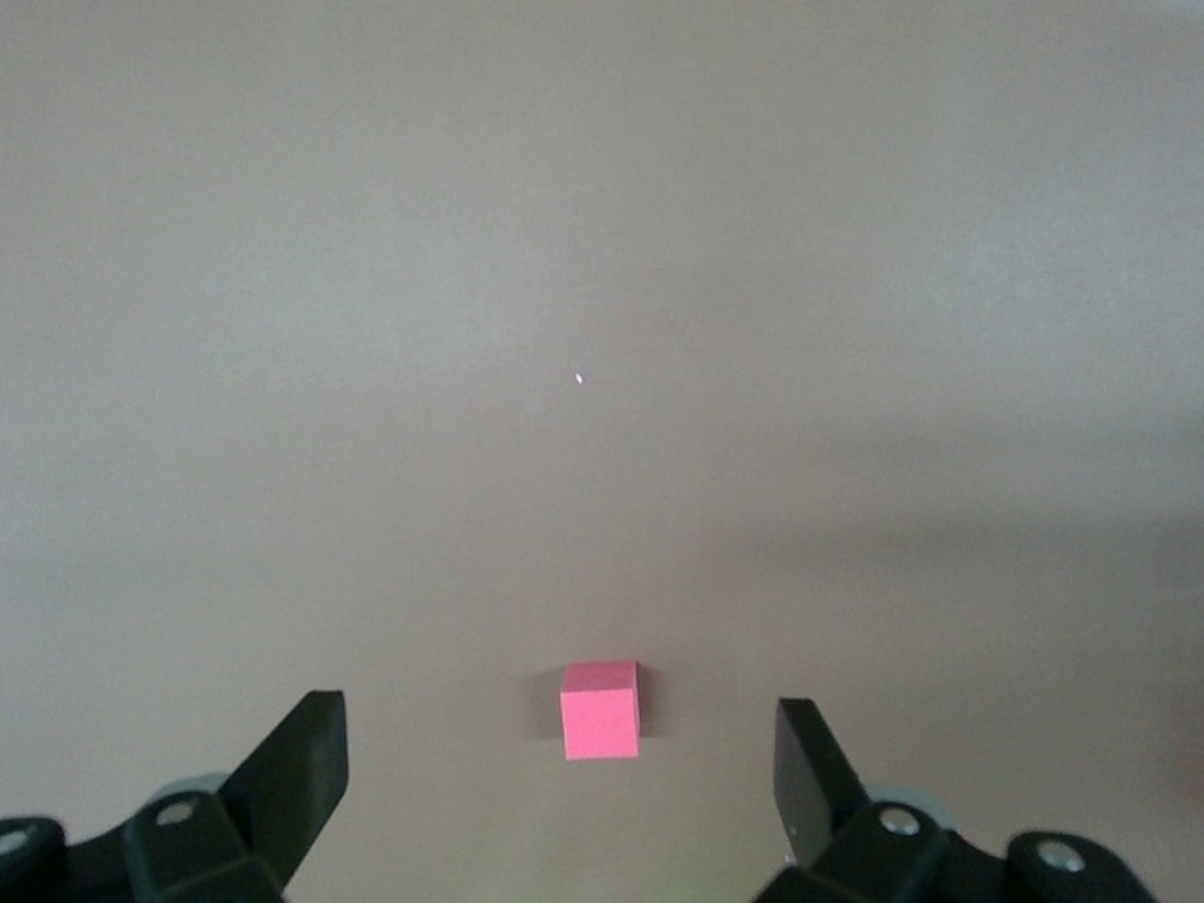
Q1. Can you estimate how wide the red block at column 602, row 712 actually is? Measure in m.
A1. 0.064 m

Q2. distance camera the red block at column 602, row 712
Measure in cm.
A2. 60.0 cm

